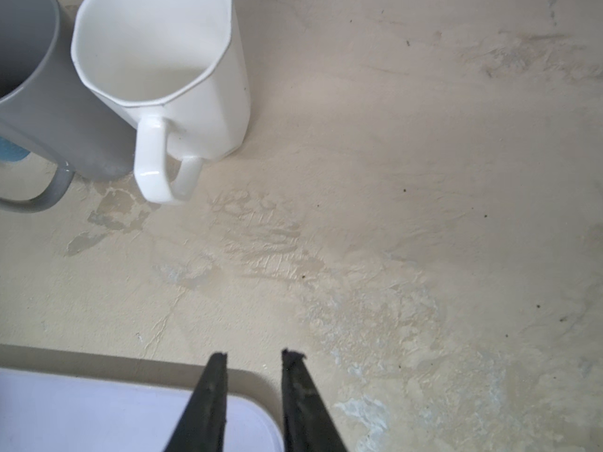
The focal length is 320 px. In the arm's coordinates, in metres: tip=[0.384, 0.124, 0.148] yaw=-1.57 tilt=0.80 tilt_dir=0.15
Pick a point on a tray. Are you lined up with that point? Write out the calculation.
Tray: at (5, 404)
Spot straight below the gripper: (279, 336)
Gap right in the image ≈ -0.198 m
Gap up in the image ≈ -0.044 m
Image right, in the arm's axes = (cos(yaw), sin(yaw)) = (cos(-1.57), sin(-1.57)) = (0.001, -1.000)
Image up, in the arm's axes = (-sin(yaw), cos(yaw)) = (1.000, 0.001)
Move = gap right × image right + gap up × image up = -0.198 × (0.001, -1.000) + (-0.044) × (1.000, 0.001) = (-0.044, 0.198) m
New position = tip + move = (0.384, 0.124) + (-0.044, 0.198) = (0.340, 0.322) m
Distance to move = √((-0.044)² + 0.198²) = 0.203 m
Lined up (within 0.02 m)? 0.203 ≥ 0.02, so no
